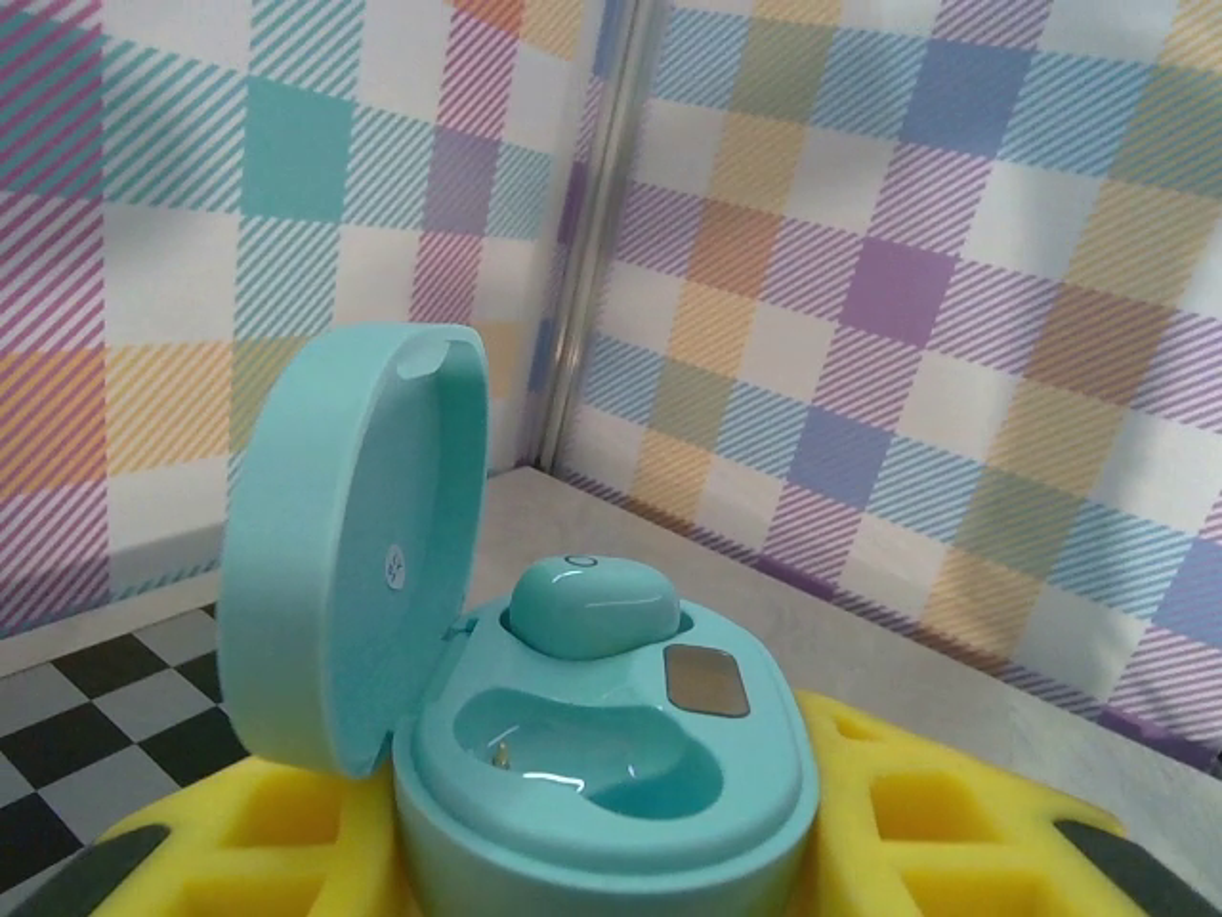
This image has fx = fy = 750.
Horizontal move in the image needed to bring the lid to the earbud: right.
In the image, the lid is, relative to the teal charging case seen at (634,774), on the left.
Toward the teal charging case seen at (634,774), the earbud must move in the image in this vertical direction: down.
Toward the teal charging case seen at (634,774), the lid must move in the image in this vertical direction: down.
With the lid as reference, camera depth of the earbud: farther.
